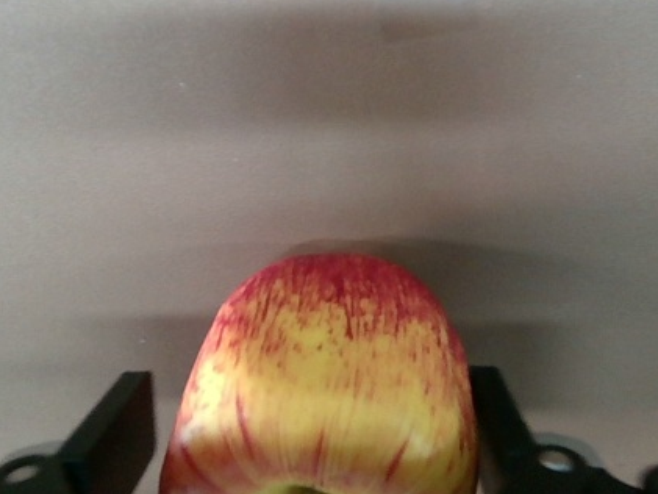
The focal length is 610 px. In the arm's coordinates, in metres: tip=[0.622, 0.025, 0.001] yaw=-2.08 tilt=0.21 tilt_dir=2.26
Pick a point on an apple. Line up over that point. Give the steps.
Apple: at (321, 400)
Going straight down, the gripper lands at: (318, 368)
Gap right in the picture ≈ 0.009 m
Gap up in the picture ≈ 0.031 m (as if seen from straight overhead; perspective puts the point's pixel below the landing spot)
Picture right, in the arm's axes = (cos(yaw), sin(yaw)) = (cos(-2.08), sin(-2.08)) = (-0.487, -0.873)
Picture up, in the arm's axes = (-sin(yaw), cos(yaw)) = (0.873, -0.487)
Move = gap right * picture right + gap up * picture up = 0.009 * (-0.487, -0.873) + 0.031 * (0.873, -0.487) = (0.023, -0.023) m
New position = tip + move = (0.622, 0.025) + (0.023, -0.023) = (0.645, 0.002) m
Distance to move = sqrt(0.023^2 + (-0.023)^2) = 0.033 m
Lined up before moving (within 0.02 m)? 0.033 >= 0.02, so no
